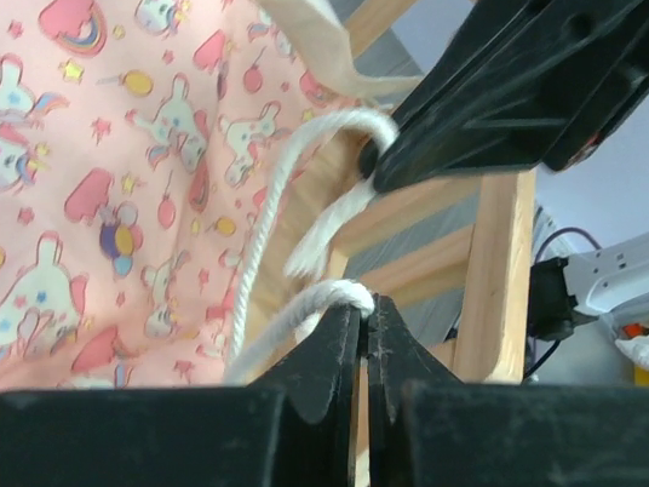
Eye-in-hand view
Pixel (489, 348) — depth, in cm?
21.2 cm
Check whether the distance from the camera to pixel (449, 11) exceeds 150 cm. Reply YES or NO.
NO
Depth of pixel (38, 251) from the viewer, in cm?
23.7 cm
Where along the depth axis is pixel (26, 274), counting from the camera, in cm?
23.3 cm
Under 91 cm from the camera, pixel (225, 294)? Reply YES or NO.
YES
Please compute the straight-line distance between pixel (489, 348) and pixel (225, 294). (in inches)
8.0 in
